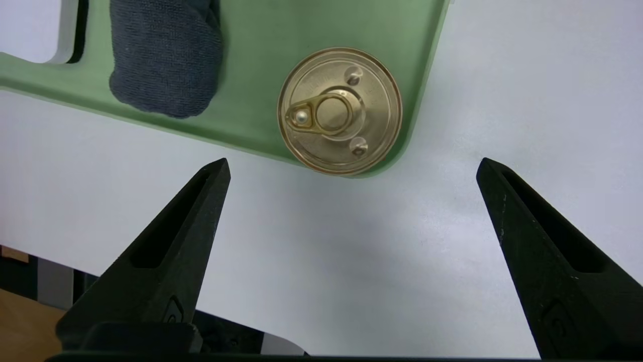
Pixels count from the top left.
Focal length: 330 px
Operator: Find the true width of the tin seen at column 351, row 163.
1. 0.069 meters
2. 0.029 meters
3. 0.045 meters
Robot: 1
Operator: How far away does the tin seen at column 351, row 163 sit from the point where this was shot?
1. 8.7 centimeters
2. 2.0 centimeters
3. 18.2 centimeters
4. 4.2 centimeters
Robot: 3
